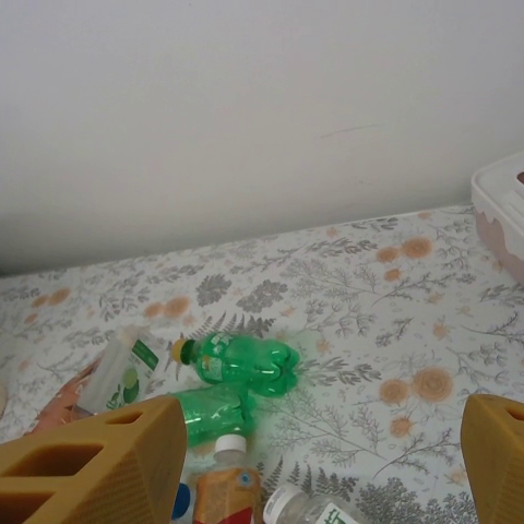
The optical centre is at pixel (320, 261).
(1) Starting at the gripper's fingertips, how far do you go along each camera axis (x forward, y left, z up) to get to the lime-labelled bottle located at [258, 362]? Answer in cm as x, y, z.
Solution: (36.6, 6.8, -7.5)
